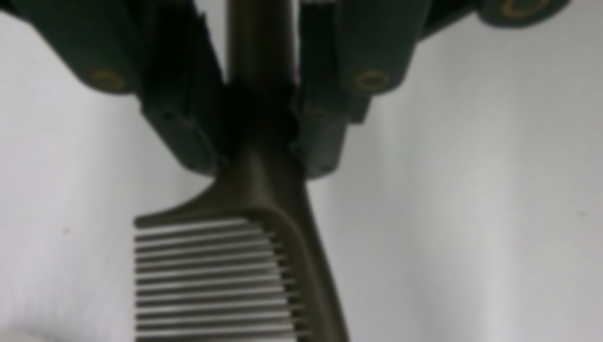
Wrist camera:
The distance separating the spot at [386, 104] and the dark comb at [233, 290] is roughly 99 millimetres.
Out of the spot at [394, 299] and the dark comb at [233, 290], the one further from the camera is the spot at [394, 299].
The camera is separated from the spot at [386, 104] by 153 millimetres.
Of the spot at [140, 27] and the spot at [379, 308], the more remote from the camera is the spot at [379, 308].
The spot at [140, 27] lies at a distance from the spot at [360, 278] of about 115 millimetres.
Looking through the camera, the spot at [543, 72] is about 143 millimetres away.
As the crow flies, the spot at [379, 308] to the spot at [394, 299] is 6 millimetres.
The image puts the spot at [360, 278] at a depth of 149 millimetres.
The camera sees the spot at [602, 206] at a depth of 136 millimetres.
